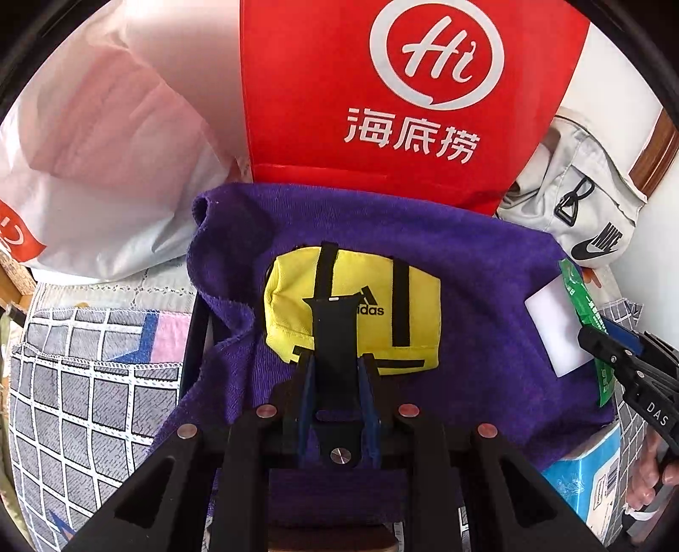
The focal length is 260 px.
Operator: How far away does the white card at pixel [551, 327] sit from the point where this was shot? (Unit: mm) A rough figure will do. Number only.
Robot: 167
Operator: Depth to the yellow pouch at pixel [374, 292], please. (Unit: mm) A rough figure will do. Number only.
Robot: 157
Operator: Which sits in front relative to the camera, the purple towel at pixel [467, 263] or the red bag at pixel [382, 106]?
Robot: red bag
Operator: Give an estimate of the distance between the white card at pixel [551, 327] and the purple towel at pixel [467, 263]. (Unit: mm) A rough figure will do. Number only.
Robot: 99
Operator: What's the distance from my viewpoint to the point at [267, 165]? (Unit: mm) A rough figure will do. Number only.
Robot: 171
Operator: Out of the point at [385, 150] and the point at [350, 341], which one is the farther away?
Robot: point at [385, 150]
